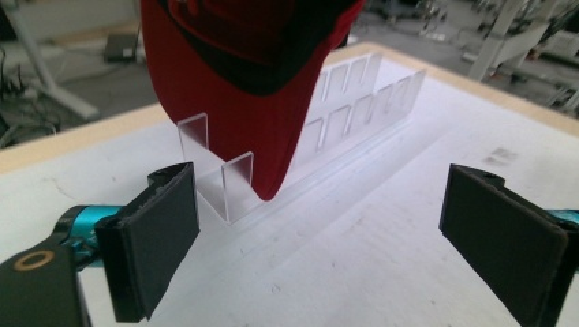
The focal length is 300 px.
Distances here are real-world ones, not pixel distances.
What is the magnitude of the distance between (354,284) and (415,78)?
25.6 centimetres

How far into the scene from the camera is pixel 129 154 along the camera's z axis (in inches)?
11.85

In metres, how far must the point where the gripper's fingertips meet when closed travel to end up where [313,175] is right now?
0.186

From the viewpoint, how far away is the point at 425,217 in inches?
10.63

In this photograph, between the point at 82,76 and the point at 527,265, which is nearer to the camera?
the point at 527,265

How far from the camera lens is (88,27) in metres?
1.565

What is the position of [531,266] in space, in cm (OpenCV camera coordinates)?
(5.1, 2.2, 6.2)

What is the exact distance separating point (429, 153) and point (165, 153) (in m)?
0.294

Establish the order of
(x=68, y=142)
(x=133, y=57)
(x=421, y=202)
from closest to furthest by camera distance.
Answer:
(x=421, y=202)
(x=68, y=142)
(x=133, y=57)

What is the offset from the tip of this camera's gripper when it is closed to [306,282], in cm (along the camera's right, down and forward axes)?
(0.3, 7.9, 10.0)

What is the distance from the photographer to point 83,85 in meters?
1.690

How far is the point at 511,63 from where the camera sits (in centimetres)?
218.7

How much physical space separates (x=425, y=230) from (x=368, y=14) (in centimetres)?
360.1

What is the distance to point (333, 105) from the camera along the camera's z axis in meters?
0.389

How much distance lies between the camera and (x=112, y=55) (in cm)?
190.8

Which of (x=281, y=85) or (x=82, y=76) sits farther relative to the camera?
(x=82, y=76)

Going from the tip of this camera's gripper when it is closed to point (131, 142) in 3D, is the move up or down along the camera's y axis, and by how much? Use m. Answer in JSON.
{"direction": "up", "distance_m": 0.030}

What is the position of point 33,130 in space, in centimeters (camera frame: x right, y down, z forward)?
(-115.4, -15.1, 132.4)

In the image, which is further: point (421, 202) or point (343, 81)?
point (343, 81)

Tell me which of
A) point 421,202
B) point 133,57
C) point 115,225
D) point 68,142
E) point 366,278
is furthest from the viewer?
point 133,57

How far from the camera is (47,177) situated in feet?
0.884

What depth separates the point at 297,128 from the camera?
0.561 feet

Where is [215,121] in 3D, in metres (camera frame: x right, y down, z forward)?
(-0.057, -0.032, 0.225)

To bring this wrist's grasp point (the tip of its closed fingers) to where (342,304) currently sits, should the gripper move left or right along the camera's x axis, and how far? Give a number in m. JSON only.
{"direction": "right", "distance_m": 0.027}

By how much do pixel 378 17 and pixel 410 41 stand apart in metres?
0.754

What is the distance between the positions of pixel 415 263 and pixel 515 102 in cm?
44.3

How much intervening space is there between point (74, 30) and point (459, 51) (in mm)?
2896
